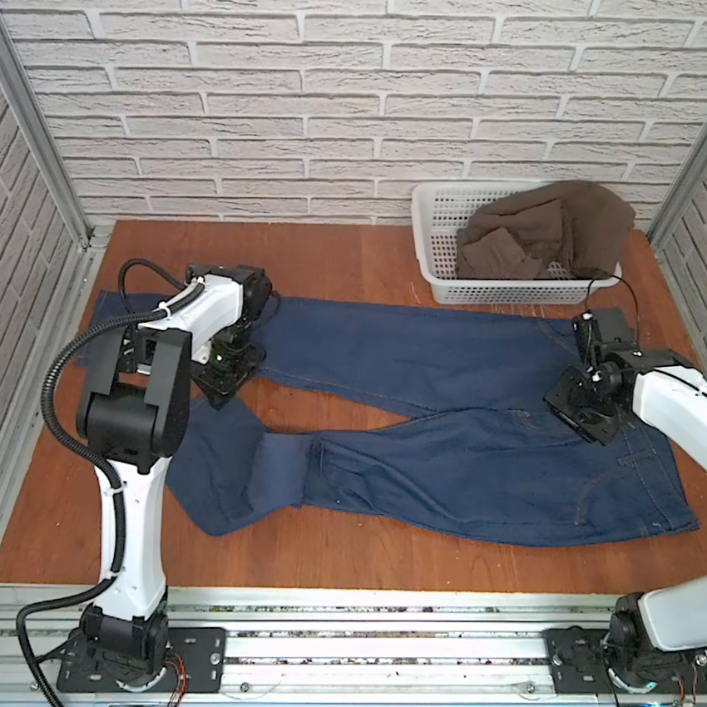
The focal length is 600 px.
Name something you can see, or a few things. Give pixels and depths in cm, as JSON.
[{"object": "brown trousers", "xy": [561, 229], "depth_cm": 113.0}, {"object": "white plastic laundry basket", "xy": [441, 210], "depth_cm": 123.1}]
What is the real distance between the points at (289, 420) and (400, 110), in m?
0.58
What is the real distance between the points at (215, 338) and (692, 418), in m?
0.58
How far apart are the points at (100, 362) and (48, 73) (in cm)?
66.1
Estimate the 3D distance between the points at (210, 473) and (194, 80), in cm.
64.5
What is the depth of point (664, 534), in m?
0.86
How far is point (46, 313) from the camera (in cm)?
114.4
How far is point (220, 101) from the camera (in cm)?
105.7
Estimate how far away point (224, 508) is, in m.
0.86
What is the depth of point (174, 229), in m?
1.25
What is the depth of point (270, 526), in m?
0.87
